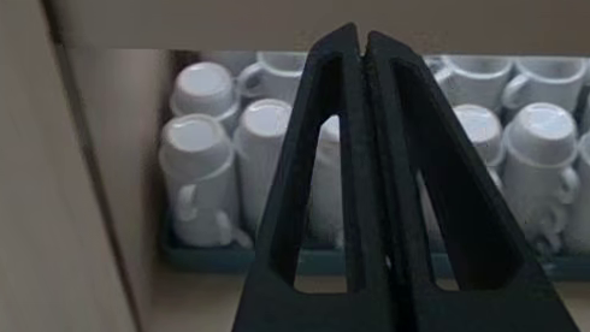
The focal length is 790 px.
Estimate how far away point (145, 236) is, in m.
0.786
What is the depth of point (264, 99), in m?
0.805
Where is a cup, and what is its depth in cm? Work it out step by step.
Location: (264, 119)
Edges: (241, 206), (268, 99)
Span in the image = √((268 - 241)² + (206 - 99)²) = 110 px
Physical span ≈ 11.8 cm
Depth = focal length · physical span / span in the image = 790 · 11.8 / 110 = 84.7 cm
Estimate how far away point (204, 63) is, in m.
0.848
